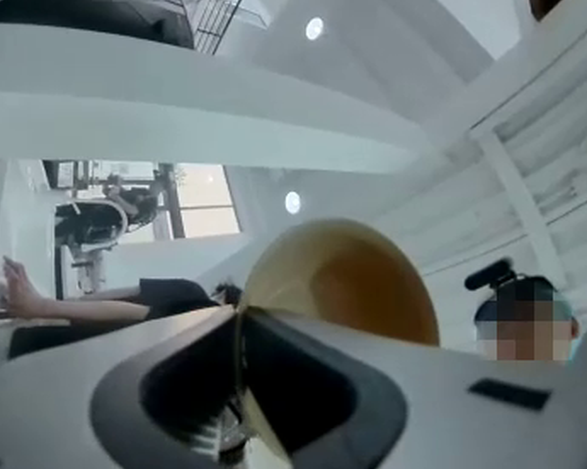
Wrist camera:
- Does the tan bowl at pixel x=356, y=282 fall at a range of less than 0.1 m from the camera? Return a boolean.
- False
- depth check: the spot at pixel x=176, y=4 beyond the spot at pixel x=460, y=158? Return a boolean.
- False
- Which would the camera see as farther away: the spot at pixel x=477, y=197 or the spot at pixel x=140, y=145?
- The spot at pixel x=477, y=197
- Can you tell how far the spot at pixel x=85, y=107 is from the camera in m?
- 0.326 m
- Estimate depth: the spot at pixel x=465, y=265. Answer in m.
- 1.579 m
- Estimate the distance that separates the spot at pixel x=477, y=197 and the spot at pixel x=85, y=107. Answer in m.
- 1.899 m
- Let me know the depth of the spot at pixel x=50, y=92. Answer in m.
- 0.264 m
- how far between the spot at pixel x=50, y=92 and the tan bowl at pixel x=356, y=282
Answer in m.
- 0.519 m
